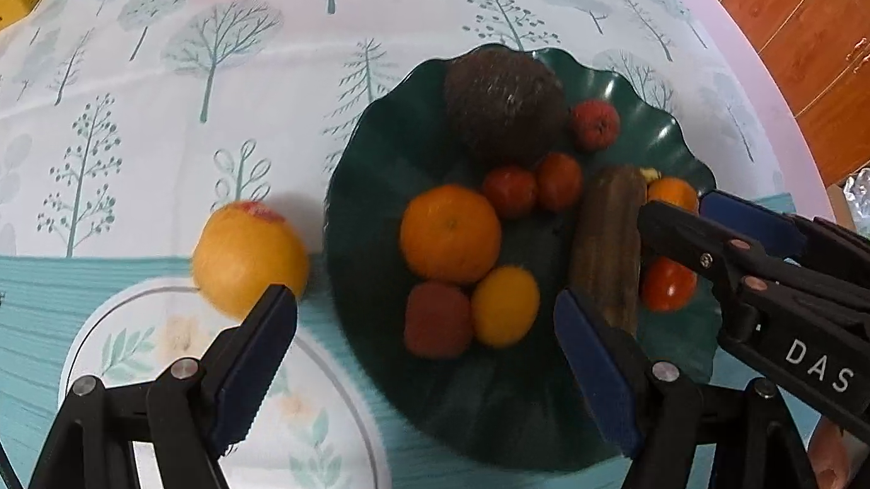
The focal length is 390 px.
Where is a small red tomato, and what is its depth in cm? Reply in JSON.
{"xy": [509, 186], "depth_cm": 18.4}
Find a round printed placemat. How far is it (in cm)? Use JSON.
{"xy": [309, 479], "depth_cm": 14.1}
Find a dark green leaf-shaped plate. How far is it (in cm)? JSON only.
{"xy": [509, 408], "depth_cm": 15.4}
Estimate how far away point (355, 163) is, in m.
0.187
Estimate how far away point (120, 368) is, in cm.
14.7
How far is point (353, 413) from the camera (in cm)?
15.9
